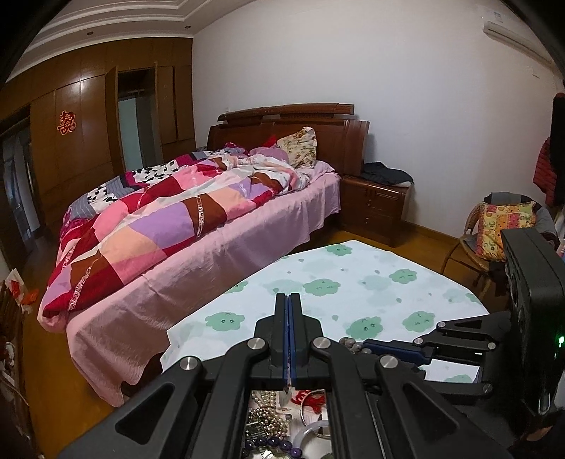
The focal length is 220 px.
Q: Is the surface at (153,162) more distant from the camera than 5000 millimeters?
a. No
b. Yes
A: a.
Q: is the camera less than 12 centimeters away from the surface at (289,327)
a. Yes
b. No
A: a.
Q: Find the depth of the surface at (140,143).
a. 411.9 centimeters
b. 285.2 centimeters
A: b.
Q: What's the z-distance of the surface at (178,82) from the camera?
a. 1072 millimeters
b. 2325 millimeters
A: b.
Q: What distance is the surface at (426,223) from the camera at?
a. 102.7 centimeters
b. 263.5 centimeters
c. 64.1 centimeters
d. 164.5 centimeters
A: d.
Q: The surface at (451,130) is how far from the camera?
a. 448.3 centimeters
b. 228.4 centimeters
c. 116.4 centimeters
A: c.
